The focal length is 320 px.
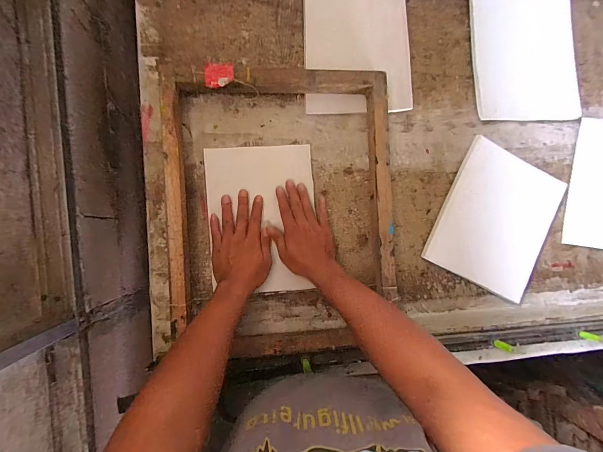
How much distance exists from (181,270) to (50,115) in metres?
0.51

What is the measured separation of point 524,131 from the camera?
0.66m

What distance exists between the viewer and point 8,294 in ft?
2.06

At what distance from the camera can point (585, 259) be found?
65.8cm

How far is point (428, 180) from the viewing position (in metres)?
0.64

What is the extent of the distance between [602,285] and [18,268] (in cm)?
121.2

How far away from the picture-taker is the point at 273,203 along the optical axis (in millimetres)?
588

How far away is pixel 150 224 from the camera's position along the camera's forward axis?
0.58 metres

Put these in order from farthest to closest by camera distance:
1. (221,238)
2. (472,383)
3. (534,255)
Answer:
(534,255) > (221,238) > (472,383)

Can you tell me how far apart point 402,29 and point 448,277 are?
0.49 meters

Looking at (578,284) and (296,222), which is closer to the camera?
(296,222)

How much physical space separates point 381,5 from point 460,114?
25.7 cm

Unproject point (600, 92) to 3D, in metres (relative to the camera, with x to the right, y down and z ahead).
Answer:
(0.645, -0.289, 0.688)

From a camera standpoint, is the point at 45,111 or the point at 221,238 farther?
the point at 45,111

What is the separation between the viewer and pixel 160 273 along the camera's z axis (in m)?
0.58

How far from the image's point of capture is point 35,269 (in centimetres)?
69.8

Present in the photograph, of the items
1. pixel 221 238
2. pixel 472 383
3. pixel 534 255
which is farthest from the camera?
pixel 534 255

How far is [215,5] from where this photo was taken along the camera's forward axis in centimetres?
58.3

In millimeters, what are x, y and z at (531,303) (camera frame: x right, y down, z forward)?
(465, 158, 647)

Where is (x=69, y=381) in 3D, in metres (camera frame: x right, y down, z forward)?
(-0.516, 0.347, 0.711)

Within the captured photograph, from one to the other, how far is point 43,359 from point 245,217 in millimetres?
559

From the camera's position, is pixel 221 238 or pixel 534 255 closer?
pixel 221 238

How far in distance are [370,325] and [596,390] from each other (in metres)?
1.25
